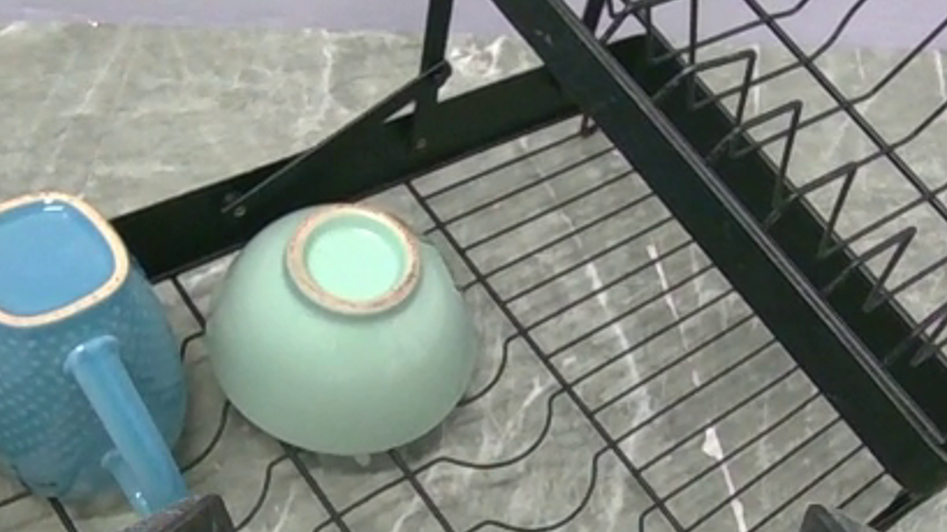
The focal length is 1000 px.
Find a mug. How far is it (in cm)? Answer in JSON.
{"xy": [68, 380], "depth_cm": 33.0}
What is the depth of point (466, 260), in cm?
51.2
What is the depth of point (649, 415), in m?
0.510
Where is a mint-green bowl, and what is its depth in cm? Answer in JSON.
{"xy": [341, 322], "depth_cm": 39.8}
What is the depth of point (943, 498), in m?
0.536
